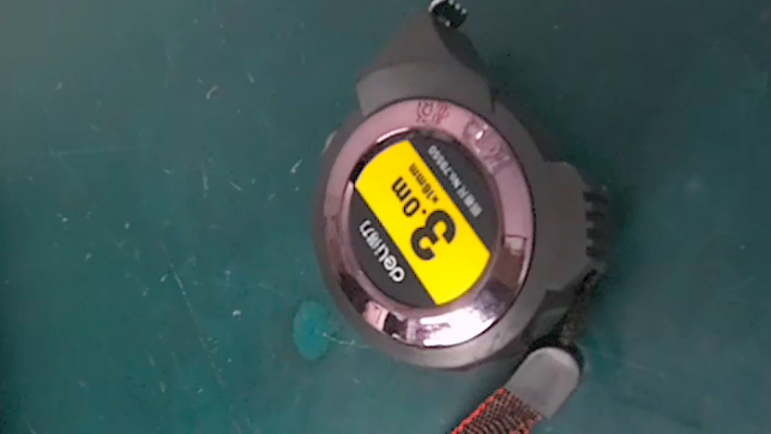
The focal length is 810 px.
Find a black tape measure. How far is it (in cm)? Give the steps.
Position in the image: (457, 225)
Endpoints: (357, 103), (537, 339)
Apparent span = √((537 - 357)² + (339 - 103)²) = 297 px
Actual span ≈ 6.2 cm
Distance from the camera = focal length × actual span / apparent span = 810 × 6.2 / 297 = 16.9 cm
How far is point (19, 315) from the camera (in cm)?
28.4
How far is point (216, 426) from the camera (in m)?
0.244
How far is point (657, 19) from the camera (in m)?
0.186
